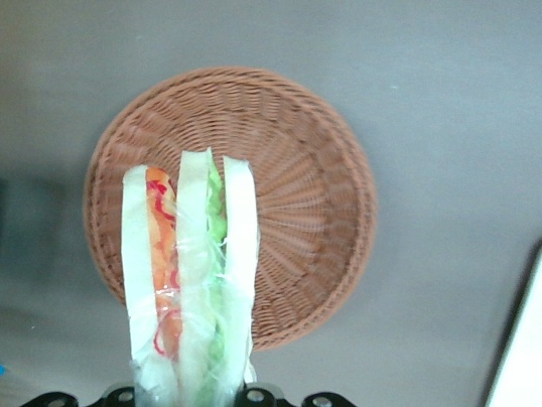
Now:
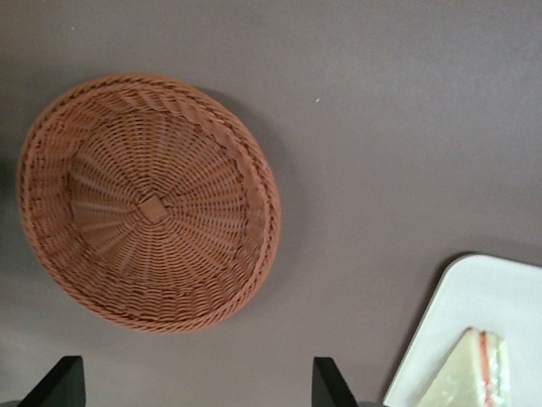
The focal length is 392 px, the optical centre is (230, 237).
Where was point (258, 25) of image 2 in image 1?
[330, 18]
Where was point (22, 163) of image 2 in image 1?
[91, 174]
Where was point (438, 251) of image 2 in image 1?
[530, 232]
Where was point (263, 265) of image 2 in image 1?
[358, 260]
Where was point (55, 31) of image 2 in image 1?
[121, 41]
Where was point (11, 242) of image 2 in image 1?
[64, 271]
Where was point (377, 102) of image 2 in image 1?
[455, 83]
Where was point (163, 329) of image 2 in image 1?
hidden
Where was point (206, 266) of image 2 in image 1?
[285, 273]
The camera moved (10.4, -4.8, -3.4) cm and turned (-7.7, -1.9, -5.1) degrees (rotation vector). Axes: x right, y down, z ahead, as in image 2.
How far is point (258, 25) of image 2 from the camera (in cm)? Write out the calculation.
Match in image 1: (330, 18)
Lens distortion: small
With the camera's turn undone = (330, 18) rotated by (7.7, 1.9, 5.1) degrees = (377, -48)
Parallax in x = 377 - 258 = 119 px
Pixels from centre = 377 - 230 = 147 px
Depth = (focal length · move right - pixels from centre · move ahead) / parallax = (392 · 10.4 - 147 · (-3.4)) / 119 = (4076.8 - (-499.8)) / 119 = 4576.6 / 119 = 38.5 cm
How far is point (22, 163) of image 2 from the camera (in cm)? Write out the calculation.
Match in image 1: (91, 174)
Lens distortion: small
With the camera's turn undone = (91, 174) rotated by (7.7, 1.9, 5.1) degrees = (110, 108)
Parallax in x = 110 - 22 = 88 px
Pixels from centre = 110 - 230 = -120 px
Depth = (focal length · move right - pixels from centre · move ahead) / parallax = (392 · 10.4 - (-120) · (-3.4)) / 88 = (4076.8 - 408) / 88 = 3668.8 / 88 = 41.7 cm
